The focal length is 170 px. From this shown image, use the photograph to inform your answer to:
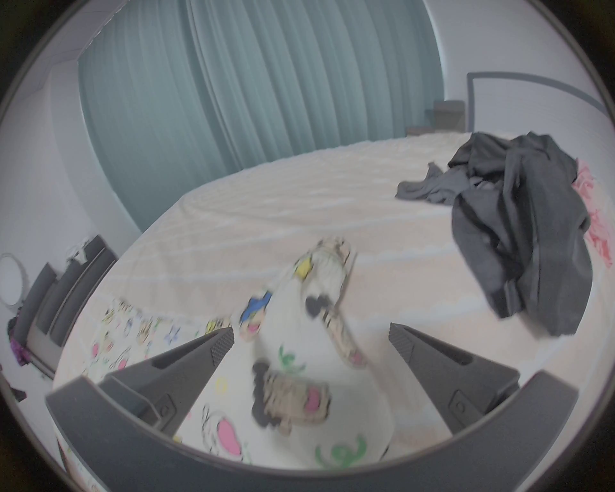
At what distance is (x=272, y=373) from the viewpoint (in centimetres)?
8.9

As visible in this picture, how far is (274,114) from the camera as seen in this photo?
932 millimetres

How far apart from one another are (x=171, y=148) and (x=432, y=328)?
1.768 metres

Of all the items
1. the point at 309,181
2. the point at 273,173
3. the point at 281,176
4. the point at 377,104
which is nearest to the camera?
the point at 309,181

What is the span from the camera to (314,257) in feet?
0.467

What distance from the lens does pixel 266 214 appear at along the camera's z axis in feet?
1.101

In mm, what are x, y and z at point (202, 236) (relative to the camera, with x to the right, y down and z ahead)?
(-239, -23, 341)

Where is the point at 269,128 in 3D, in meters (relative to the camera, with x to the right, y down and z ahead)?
(-0.260, -0.819, 0.991)

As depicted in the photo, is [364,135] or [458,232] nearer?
[458,232]

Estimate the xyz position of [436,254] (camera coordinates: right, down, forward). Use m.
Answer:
(0.148, 0.009, 0.160)

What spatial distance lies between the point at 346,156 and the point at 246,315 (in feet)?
2.077

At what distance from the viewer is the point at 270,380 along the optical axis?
8.6 cm

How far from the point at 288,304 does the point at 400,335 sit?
78mm

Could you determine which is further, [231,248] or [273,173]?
[273,173]

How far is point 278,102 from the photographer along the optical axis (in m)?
0.880

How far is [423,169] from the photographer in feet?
1.115

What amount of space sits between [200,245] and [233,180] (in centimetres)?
55.9

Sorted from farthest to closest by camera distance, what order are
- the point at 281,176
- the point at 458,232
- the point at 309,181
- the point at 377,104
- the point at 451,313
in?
1. the point at 377,104
2. the point at 281,176
3. the point at 309,181
4. the point at 458,232
5. the point at 451,313

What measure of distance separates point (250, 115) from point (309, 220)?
114.8cm

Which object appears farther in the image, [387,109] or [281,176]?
[387,109]

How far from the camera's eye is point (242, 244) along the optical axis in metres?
0.271

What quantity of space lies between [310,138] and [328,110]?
0.228 meters

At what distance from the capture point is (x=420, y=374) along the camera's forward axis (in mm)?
58
